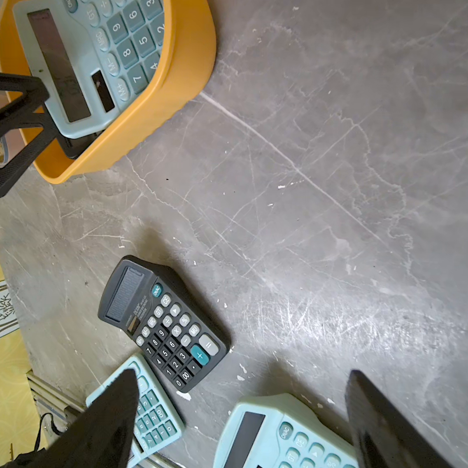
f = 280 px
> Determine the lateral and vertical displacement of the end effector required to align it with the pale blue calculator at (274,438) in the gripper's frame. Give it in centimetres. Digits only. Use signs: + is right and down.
[3.3, 18.8]
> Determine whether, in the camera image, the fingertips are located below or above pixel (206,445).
above
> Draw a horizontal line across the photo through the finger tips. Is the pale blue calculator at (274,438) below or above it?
below
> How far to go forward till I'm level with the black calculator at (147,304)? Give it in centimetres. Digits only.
18.6
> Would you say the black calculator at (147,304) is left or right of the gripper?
left
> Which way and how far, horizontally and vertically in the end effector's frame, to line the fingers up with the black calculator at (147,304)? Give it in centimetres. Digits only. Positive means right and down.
[-10.5, 13.1]
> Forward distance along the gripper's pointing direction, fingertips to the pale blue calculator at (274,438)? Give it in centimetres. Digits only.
8.4
